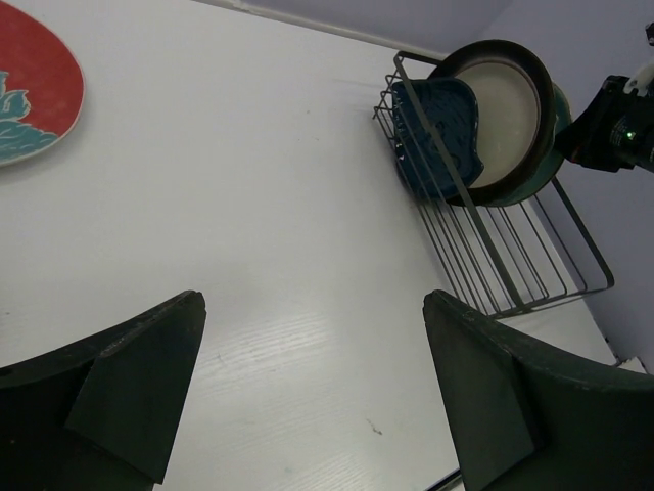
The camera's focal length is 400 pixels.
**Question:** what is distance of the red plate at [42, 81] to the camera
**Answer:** It's roughly 39.1 cm from the lens.

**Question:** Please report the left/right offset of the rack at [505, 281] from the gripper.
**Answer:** I'd say 20.8 cm to the right.

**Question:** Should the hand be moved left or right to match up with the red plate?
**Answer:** Left, no doubt.

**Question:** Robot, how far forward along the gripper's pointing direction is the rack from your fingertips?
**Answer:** Around 17.8 cm to go.

